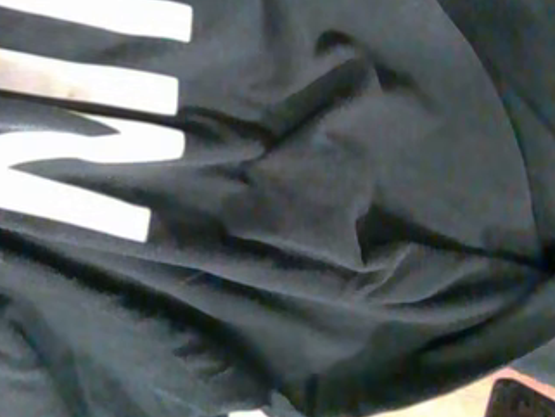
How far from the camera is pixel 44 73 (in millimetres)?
207

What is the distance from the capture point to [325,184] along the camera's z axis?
27.0 centimetres

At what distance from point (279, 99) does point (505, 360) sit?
7.35 inches

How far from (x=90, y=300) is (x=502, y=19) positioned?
242 millimetres

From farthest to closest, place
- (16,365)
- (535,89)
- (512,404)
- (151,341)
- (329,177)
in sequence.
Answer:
(535,89) > (329,177) > (151,341) > (16,365) > (512,404)

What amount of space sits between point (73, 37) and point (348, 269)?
0.165 meters

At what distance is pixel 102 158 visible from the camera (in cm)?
22.1

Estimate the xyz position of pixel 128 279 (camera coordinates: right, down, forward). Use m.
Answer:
(-0.065, 0.031, 0.238)

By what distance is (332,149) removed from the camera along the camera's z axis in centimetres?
26.8

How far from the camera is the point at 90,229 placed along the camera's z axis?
0.223 m

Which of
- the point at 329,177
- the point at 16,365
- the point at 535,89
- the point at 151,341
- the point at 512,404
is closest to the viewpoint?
the point at 512,404

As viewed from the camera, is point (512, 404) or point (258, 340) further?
point (258, 340)

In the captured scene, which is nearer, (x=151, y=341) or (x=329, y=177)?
(x=151, y=341)

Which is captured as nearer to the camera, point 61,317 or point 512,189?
point 61,317

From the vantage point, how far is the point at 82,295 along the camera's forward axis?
0.229m

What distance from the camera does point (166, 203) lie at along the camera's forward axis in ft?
0.777

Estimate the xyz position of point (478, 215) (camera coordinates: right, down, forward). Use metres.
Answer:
(0.107, 0.004, 0.315)

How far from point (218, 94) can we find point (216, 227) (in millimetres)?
58

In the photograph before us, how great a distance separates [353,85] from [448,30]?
59 millimetres

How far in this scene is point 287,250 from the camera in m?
0.266

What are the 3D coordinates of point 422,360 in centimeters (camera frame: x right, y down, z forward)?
(7.7, 8.2, 31.0)

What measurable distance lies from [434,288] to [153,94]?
0.180 metres

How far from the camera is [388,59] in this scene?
272mm
